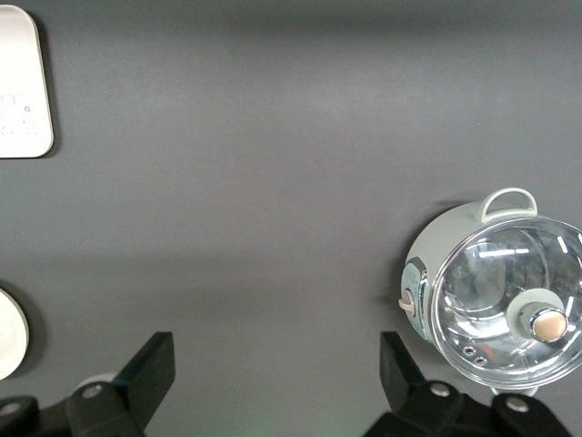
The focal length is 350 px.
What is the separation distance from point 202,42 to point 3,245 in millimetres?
478

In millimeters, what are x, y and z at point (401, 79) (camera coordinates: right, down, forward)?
(165, -214, 534)

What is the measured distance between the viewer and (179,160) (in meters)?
0.562

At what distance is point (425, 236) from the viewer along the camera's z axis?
53.7 centimetres

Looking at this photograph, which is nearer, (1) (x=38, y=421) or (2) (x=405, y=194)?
(1) (x=38, y=421)

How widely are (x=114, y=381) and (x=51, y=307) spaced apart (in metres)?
0.628

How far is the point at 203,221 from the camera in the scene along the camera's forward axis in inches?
22.86

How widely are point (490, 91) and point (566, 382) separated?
535mm

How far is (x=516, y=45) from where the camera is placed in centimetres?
52.2

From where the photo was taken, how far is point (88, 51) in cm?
53.4

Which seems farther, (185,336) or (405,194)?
(185,336)

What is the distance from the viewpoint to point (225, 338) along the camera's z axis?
2.033 feet

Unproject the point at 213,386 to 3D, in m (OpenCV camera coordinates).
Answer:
(-0.146, 0.303, 0.638)

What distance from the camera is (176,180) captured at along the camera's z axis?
22.38 inches

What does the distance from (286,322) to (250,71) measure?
416 millimetres

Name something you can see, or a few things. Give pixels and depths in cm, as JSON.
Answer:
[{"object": "pot", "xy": [496, 290], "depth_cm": 54.1}]

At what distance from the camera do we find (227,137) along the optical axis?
1.818 ft

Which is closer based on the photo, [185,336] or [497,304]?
[497,304]
